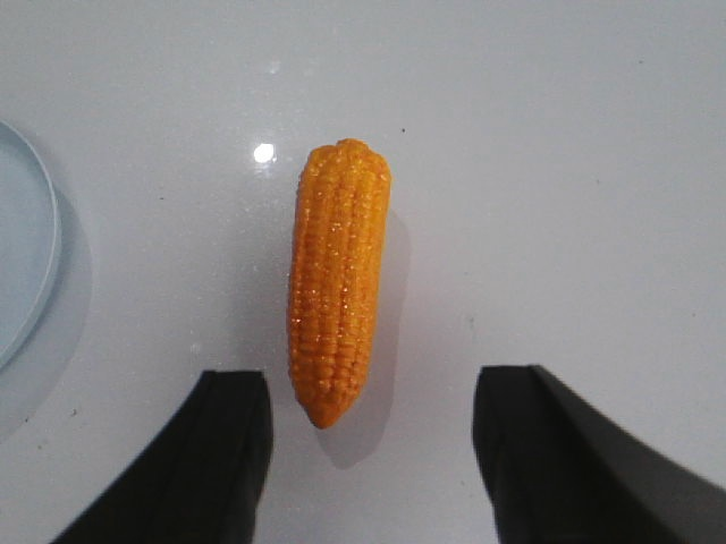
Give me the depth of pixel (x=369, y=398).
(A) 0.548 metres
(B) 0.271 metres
(B)
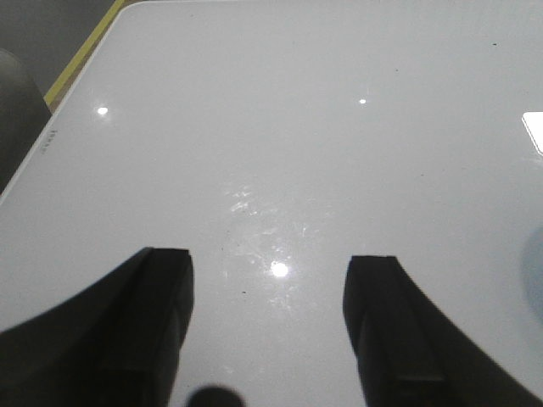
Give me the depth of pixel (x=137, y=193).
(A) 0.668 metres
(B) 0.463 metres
(B)
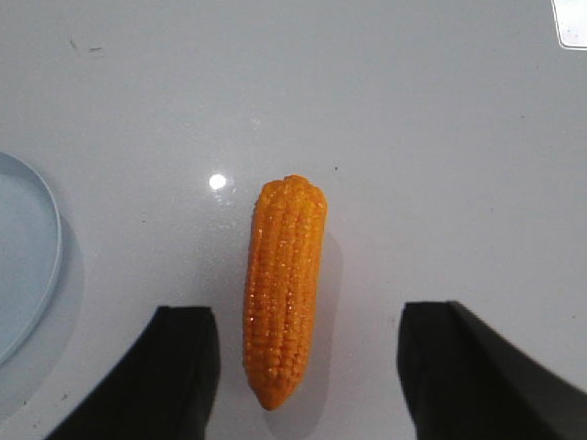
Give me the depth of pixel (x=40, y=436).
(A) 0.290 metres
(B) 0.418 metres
(A)
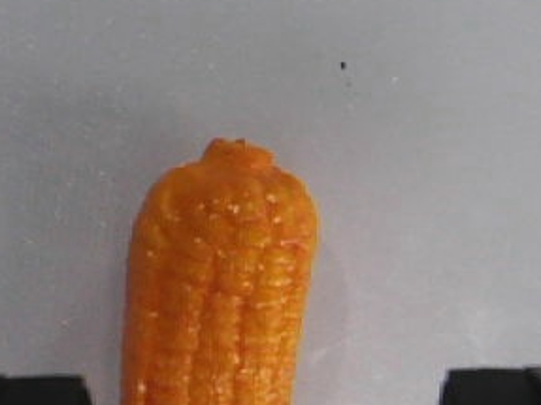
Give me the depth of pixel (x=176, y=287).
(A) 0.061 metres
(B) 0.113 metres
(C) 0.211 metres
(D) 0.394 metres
(C)
